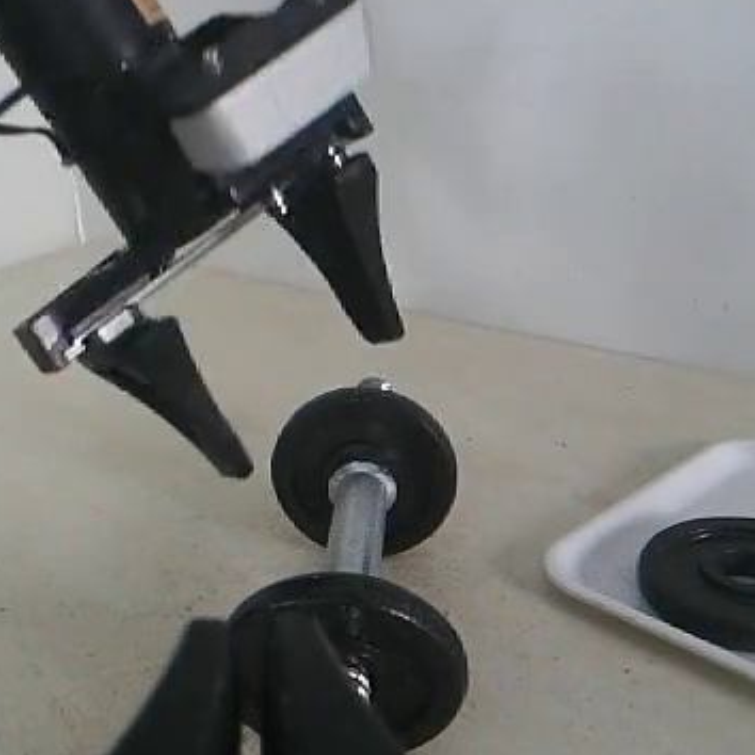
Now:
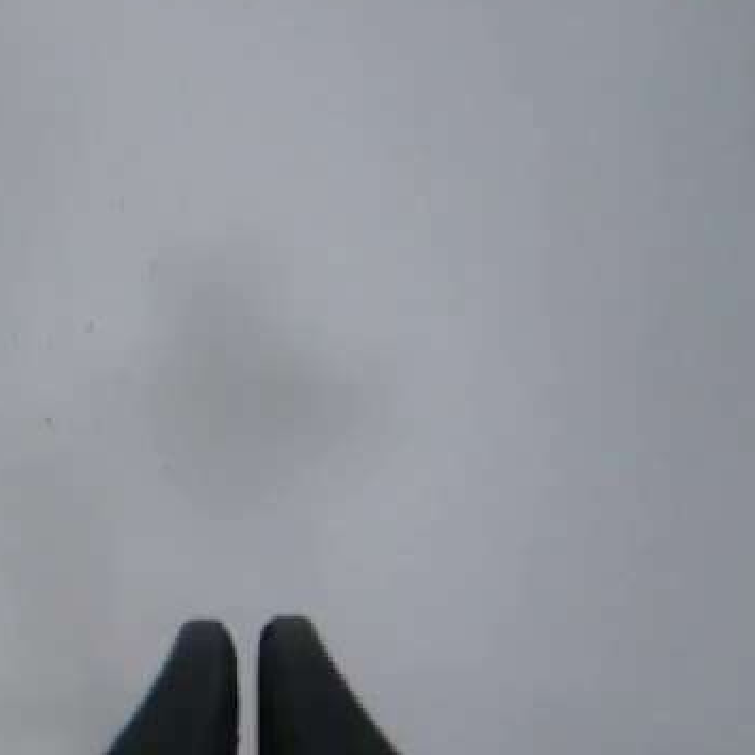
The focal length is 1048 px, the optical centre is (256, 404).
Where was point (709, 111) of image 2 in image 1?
out of view
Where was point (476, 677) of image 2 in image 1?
out of view
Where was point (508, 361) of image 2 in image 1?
out of view
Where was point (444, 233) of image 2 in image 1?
out of view
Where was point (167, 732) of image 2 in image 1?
on the gripper
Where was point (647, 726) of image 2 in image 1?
out of view
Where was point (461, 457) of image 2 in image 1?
out of view
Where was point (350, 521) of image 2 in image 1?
out of view
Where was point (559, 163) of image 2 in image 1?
out of view
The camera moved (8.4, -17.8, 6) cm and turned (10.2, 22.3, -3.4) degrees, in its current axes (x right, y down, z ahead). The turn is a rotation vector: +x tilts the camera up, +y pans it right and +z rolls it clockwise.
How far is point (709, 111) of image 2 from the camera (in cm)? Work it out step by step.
In image 1: out of view, so can't triangulate
Estimated depth ≈ 49.4 cm
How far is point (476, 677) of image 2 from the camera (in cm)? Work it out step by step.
In image 1: out of view, so can't triangulate
Estimated depth ≈ 59.9 cm
